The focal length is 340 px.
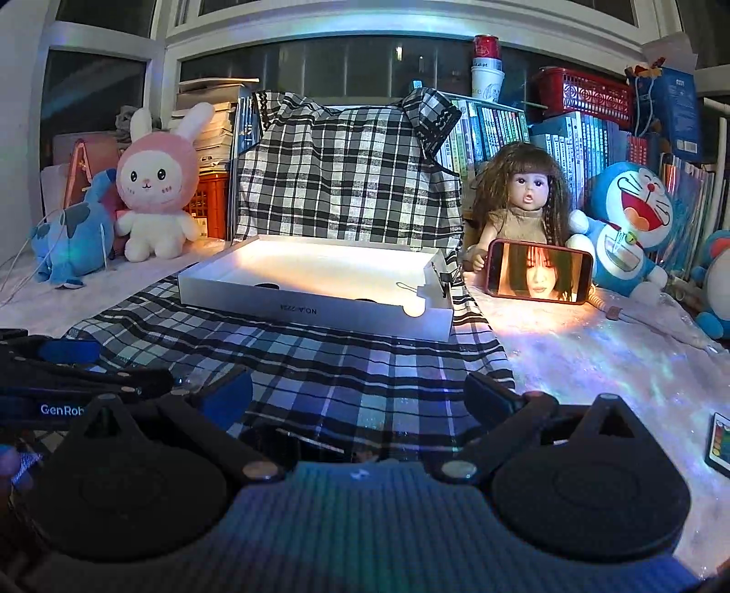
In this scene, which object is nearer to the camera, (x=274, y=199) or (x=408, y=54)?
(x=274, y=199)

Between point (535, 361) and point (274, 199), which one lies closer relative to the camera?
point (535, 361)

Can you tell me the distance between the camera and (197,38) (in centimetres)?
69.4

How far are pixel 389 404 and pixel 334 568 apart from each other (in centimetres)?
20.4

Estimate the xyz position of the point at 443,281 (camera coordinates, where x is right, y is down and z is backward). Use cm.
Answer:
(9.4, -1.0, -38.1)

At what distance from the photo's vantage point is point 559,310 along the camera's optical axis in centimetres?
39.6

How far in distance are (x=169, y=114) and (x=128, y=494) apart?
3.525 ft

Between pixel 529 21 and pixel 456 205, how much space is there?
0.567 metres

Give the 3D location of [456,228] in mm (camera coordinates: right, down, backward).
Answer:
(154, -100, -531)

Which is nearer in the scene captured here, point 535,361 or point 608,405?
point 608,405

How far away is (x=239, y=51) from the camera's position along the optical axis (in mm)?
770

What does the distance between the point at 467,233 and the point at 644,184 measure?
33.4cm

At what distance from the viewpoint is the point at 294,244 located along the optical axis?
539 millimetres

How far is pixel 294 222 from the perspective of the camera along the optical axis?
555 millimetres

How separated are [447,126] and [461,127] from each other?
0.138 meters

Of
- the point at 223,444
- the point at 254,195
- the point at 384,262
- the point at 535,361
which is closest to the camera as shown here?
the point at 223,444

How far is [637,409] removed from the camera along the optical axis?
0.673ft

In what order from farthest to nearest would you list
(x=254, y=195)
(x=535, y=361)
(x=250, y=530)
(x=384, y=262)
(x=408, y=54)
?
(x=408, y=54) → (x=254, y=195) → (x=384, y=262) → (x=535, y=361) → (x=250, y=530)

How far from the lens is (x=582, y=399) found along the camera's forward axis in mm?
229

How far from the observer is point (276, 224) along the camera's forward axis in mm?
559

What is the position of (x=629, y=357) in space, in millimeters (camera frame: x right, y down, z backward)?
(293, 74, -280)

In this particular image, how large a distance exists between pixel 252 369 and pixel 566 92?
0.702 m

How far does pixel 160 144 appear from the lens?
0.466 meters
